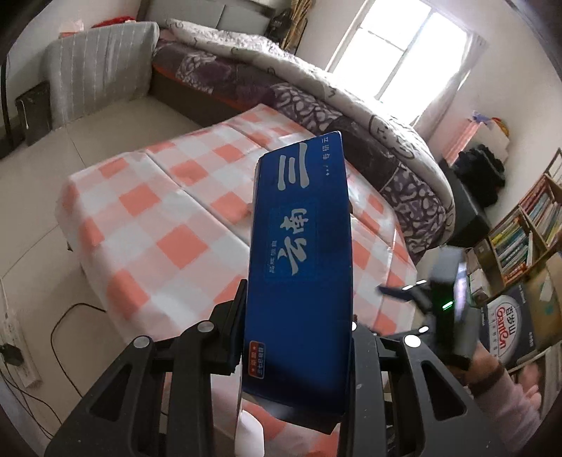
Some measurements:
Input: Which is the far one, the blue box at column 299, row 267 or the spot at column 409, row 70? Reply in plain English.
Output: The spot at column 409, row 70, it's more distant.
Input: I want to know how far the spot at column 257, row 94 is from the camera. Reply in plain English.
Output: The depth is 68.4 cm.
Input: From the camera's point of view, how much farther is the spot at column 415, row 83 than the spot at column 233, row 184? Reply in plain English.
Output: Depth difference is 129.4 cm.
Input: how far between the spot at column 409, row 70 and the blue box at column 299, row 267
Reply in plain English.
Output: Around 290.7 cm, point to point.
Input: What's nearer the camera in this picture, the spot at column 156, row 244 or the spot at column 179, row 94? Reply in plain English.
Output: The spot at column 156, row 244 is closest.
